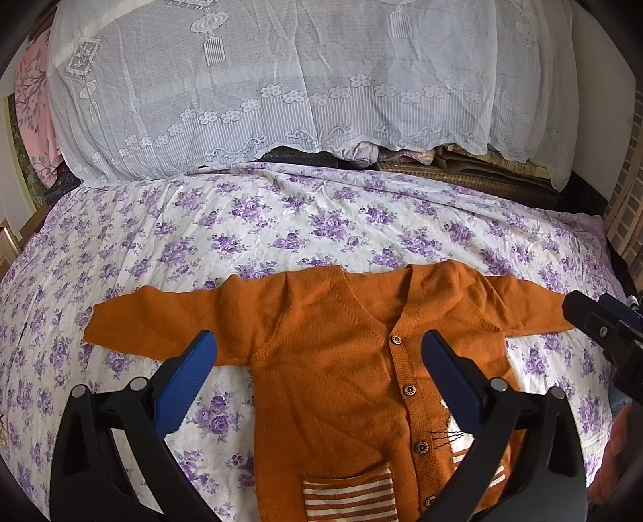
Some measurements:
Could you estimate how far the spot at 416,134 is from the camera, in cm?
~50.6 centimeters

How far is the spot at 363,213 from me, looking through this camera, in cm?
~43.0 centimeters

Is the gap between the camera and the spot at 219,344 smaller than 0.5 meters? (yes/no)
yes

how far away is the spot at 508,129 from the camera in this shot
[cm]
~42.7 centimeters

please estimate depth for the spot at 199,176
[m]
~0.555 meters

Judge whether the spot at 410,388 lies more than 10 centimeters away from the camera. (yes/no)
yes

